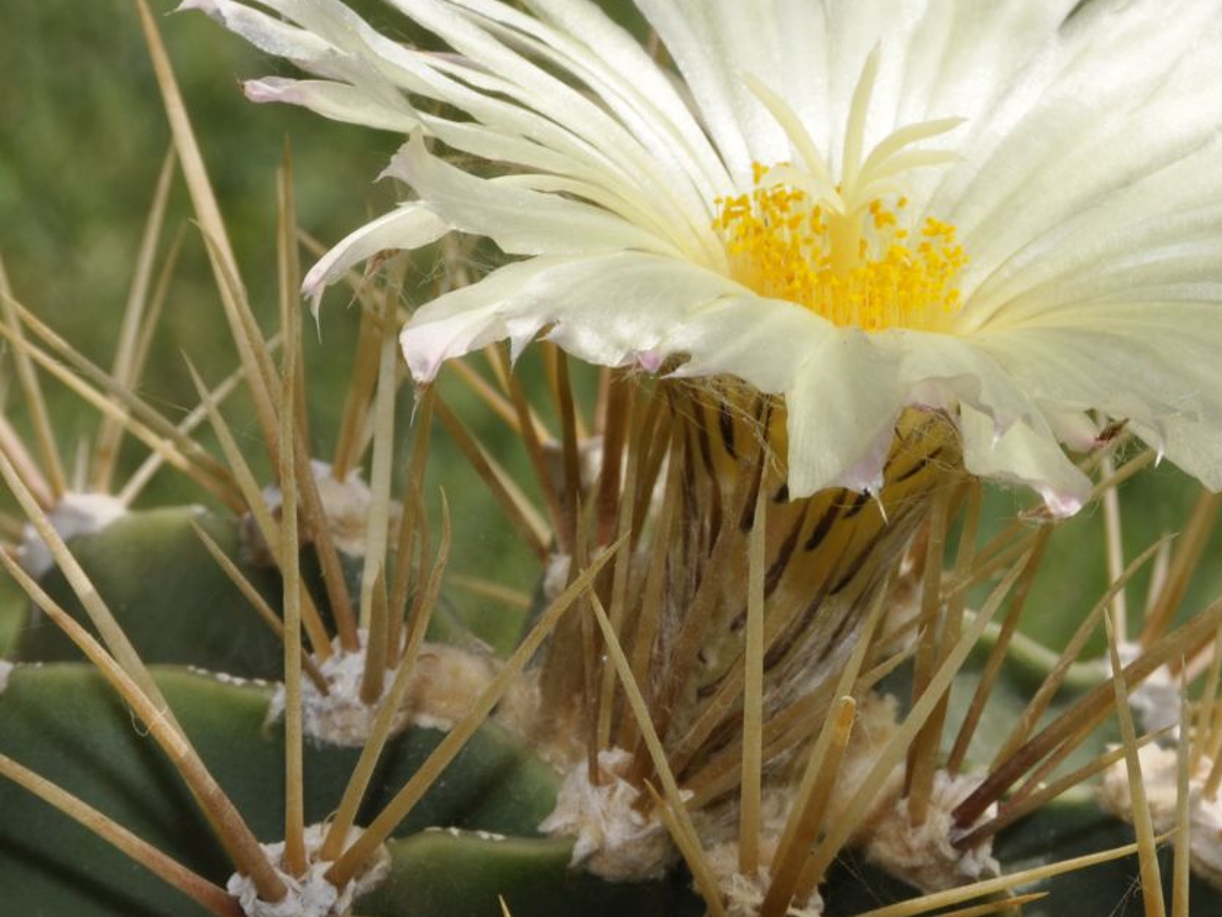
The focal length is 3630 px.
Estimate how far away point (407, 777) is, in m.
0.212
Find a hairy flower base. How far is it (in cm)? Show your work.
Pixel: (706, 576)
Opposite edges: (567, 764), (912, 411)
Size in the image = √((912 − 567)² + (764 − 411)²) = 494 px
Physical size ≈ 2.8 cm
Distance = focal length × physical size / size in the image = 3630 × 2.8 / 494 = 20.6 cm
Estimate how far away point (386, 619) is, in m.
0.213
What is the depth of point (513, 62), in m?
0.210
